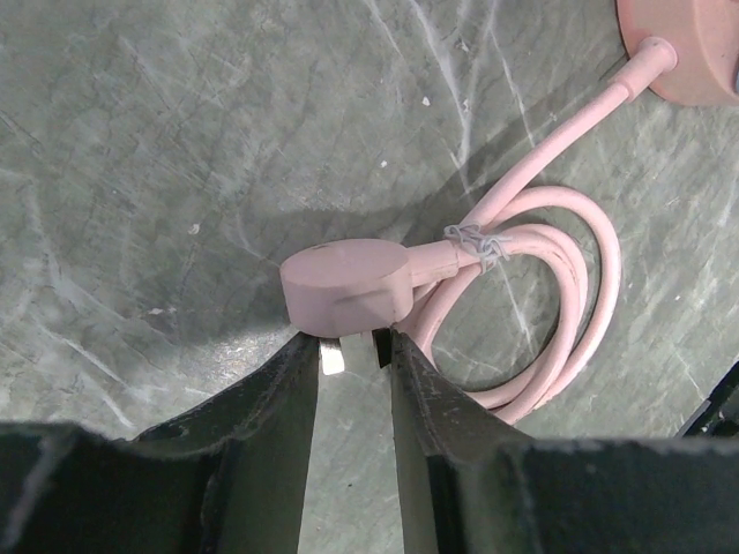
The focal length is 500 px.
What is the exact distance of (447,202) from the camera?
0.169 meters

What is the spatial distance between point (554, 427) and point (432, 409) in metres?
0.171

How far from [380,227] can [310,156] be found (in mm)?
33

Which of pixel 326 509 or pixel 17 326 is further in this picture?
pixel 326 509

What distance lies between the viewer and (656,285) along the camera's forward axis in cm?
22.6

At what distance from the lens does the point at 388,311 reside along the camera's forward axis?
0.439ft

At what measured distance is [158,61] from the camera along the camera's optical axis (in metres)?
0.124

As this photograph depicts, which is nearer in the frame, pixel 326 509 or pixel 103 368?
pixel 103 368

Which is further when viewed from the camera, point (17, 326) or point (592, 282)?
point (592, 282)

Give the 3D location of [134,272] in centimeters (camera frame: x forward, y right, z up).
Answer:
(13.8, -6.5, 0.1)

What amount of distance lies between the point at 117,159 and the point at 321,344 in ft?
0.236

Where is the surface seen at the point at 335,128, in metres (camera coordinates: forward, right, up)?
(0.146, -0.010, 0.043)

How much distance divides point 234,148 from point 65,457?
0.378 ft

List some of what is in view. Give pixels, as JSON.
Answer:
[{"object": "coiled pink cable", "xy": [569, 313]}]

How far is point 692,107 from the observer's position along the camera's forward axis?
197 millimetres

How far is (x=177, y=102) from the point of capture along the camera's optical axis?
0.128 m

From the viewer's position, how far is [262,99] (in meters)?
0.136

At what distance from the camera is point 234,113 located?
13.4 cm
